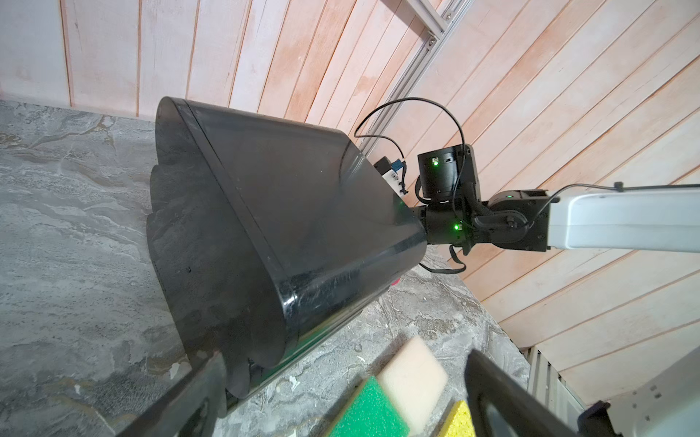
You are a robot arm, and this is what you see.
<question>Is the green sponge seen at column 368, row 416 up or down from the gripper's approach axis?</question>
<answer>Down</answer>
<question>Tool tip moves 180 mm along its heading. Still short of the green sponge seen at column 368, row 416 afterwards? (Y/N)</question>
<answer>N</answer>
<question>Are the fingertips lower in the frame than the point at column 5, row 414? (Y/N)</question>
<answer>N</answer>
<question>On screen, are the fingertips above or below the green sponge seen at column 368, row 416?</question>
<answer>Above</answer>
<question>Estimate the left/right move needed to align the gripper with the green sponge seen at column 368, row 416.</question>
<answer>Right by 27 mm</answer>
